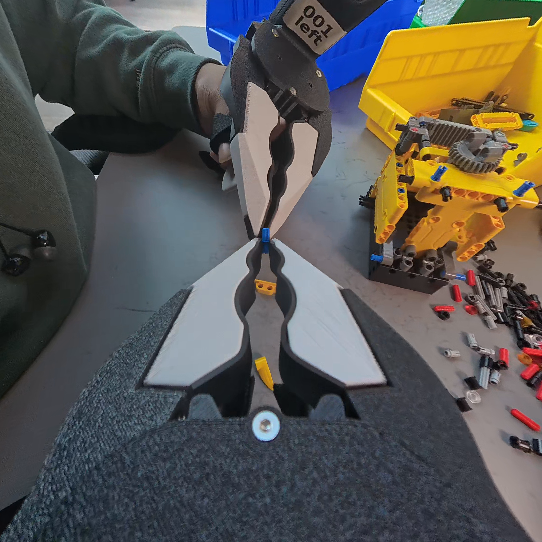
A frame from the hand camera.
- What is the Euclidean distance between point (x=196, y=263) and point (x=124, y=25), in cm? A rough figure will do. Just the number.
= 28
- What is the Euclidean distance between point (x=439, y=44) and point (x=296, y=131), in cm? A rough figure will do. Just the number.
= 30
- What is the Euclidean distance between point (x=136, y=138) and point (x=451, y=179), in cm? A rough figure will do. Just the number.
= 32
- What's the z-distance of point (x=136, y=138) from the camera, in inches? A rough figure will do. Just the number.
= 11
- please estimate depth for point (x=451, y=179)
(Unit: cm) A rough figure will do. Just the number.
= 15
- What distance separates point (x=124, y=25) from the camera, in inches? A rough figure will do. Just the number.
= 10
